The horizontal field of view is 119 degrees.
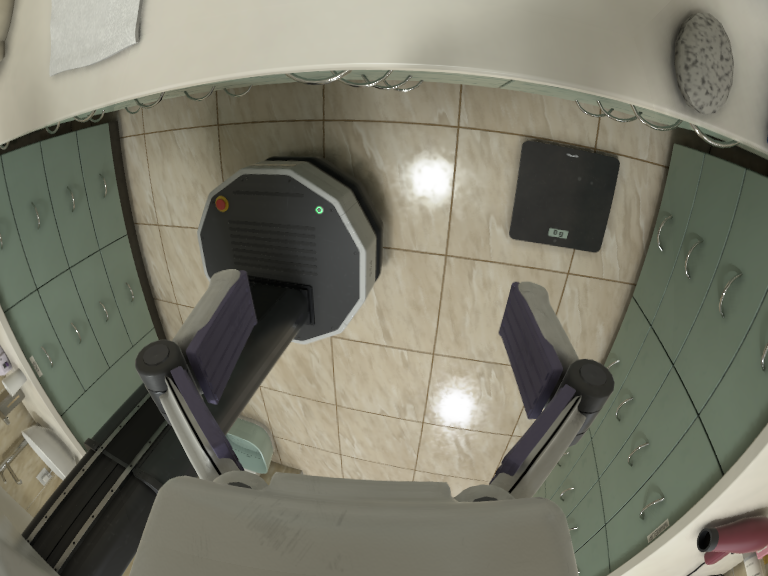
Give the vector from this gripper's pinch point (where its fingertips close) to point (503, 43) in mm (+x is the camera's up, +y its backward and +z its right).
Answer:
(175, -73, 86)

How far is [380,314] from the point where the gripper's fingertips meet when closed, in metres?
1.19

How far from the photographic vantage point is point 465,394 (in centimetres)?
142.1

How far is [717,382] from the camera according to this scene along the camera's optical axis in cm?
49.4

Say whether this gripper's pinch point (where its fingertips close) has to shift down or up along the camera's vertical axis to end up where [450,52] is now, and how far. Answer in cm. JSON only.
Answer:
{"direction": "up", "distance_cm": 17.1}

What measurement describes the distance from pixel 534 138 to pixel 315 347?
1.12 meters

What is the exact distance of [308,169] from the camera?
92.4cm

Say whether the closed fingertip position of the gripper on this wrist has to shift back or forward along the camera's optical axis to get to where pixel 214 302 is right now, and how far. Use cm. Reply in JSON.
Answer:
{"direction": "back", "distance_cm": 2.5}

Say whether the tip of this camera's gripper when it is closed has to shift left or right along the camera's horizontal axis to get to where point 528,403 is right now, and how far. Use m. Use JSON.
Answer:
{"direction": "right", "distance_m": 0.048}

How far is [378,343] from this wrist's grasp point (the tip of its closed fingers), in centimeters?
127.5

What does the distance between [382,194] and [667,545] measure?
3.914 feet

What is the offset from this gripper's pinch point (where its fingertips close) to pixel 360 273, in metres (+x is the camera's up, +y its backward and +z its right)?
(0.043, -0.831, -0.059)

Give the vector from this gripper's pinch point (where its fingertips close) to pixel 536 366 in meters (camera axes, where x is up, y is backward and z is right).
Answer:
(-0.019, 0.033, 0.048)

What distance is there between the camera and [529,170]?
94.6 cm

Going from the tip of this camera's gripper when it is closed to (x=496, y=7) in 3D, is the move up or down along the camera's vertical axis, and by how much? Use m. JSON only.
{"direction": "up", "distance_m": 0.200}

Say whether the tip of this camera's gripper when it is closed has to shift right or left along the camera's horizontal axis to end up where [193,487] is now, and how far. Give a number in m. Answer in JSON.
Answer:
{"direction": "left", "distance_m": 0.029}

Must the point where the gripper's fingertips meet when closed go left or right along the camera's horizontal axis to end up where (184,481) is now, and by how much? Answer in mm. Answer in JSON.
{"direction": "left", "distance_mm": 31}

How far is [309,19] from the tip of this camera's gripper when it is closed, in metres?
0.24

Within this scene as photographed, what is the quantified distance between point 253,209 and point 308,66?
762mm

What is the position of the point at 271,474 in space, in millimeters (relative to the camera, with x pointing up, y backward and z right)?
(-1133, -1979, -683)
